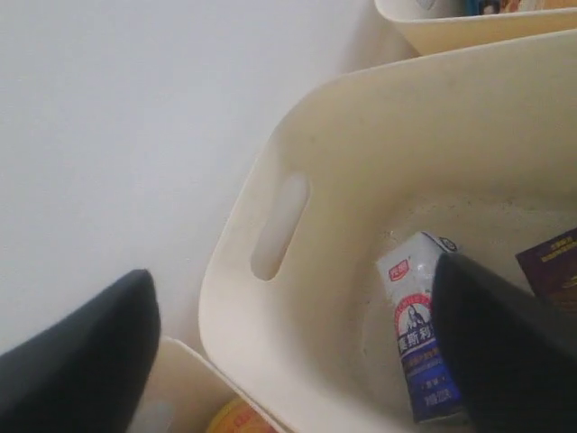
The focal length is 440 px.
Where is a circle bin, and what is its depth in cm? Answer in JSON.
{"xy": [452, 144], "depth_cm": 27.4}
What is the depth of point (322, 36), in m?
0.311
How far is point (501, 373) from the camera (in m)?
0.075
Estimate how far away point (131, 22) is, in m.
0.240
